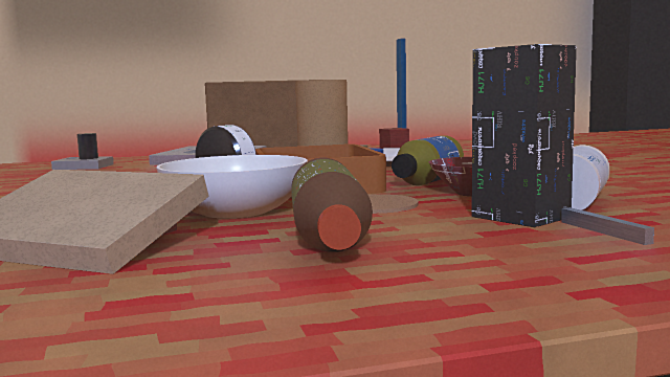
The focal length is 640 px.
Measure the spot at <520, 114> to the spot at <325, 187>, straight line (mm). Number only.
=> 204
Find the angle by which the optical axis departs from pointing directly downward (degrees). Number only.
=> 81
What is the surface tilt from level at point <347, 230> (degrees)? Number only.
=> 90
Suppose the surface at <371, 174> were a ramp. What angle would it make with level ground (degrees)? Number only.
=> 90
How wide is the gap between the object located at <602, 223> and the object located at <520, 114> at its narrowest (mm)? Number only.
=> 4
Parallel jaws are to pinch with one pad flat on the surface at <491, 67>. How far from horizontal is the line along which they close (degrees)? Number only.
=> 0
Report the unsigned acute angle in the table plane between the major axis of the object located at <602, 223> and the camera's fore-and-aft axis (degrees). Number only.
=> 20
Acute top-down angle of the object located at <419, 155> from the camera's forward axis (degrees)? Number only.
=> 36
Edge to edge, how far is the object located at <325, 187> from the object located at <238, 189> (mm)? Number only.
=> 11
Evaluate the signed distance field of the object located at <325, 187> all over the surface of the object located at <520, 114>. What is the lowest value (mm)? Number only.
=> 113
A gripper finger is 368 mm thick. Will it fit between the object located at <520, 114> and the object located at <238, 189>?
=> No
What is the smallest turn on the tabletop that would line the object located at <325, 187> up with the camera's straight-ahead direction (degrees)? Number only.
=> 5
